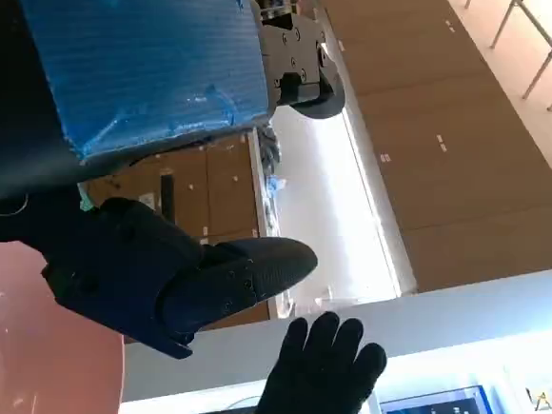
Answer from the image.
Estimate depth: point column 541, row 9.
a) 1.25m
b) 2.62m
c) 5.48m
=> b
Could you tell me how far apart point column 350, row 60 and point column 370, row 129 really are?
a) 0.60m
b) 0.37m
=> a
If I'm looking through this camera, how far away is point column 370, row 129?
a) 1.05m
b) 0.52m
c) 2.12m
d) 4.28m
=> c
Point column 463, row 141 — depth?
a) 1.98m
b) 2.89m
c) 4.23m
=> a
Please identify which of point column 350, row 60 and point column 482, row 207 is nearest the camera.
a) point column 482, row 207
b) point column 350, row 60
=> a
Find the depth of point column 431, row 25.
a) 5.01m
b) 20.60m
c) 2.47m
d) 10.16m
=> c
what depth is point column 446, row 357 at
a) 0.45m
b) 0.97m
=> b
